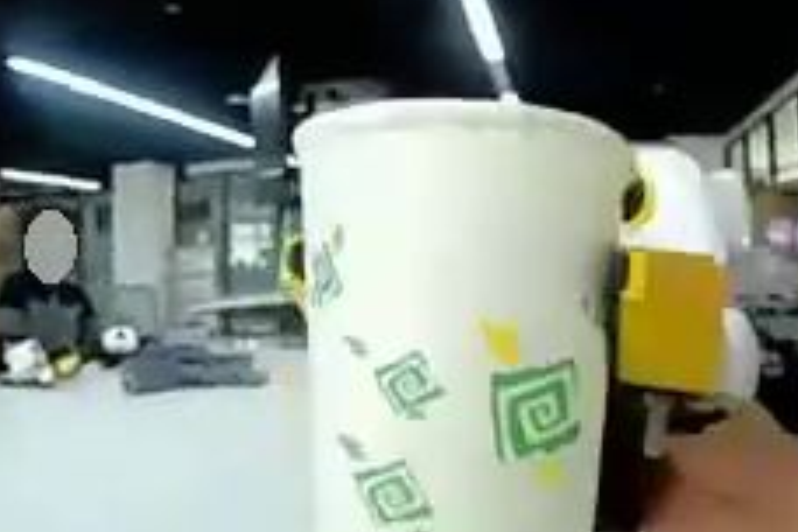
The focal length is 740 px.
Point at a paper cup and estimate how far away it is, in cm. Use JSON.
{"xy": [456, 215], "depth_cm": 10.6}
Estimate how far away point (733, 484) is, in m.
0.251
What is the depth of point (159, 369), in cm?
129.1
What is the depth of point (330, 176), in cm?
11.4
